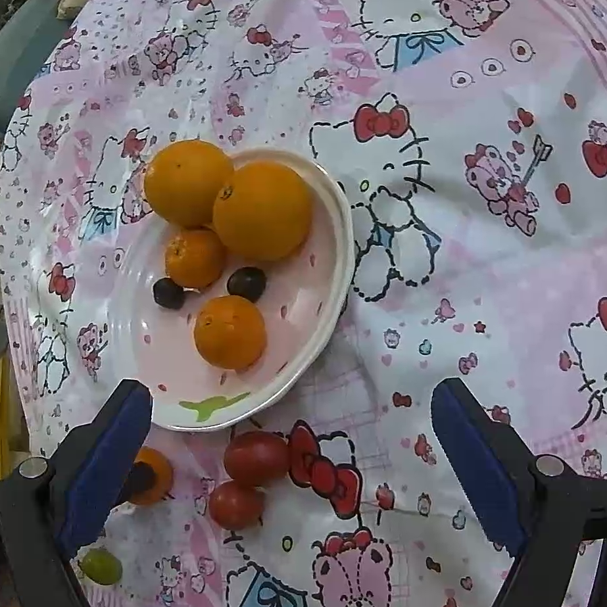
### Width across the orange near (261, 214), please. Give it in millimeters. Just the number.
57

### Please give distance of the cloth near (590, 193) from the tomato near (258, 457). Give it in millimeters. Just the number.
223

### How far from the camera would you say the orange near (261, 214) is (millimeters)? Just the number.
226

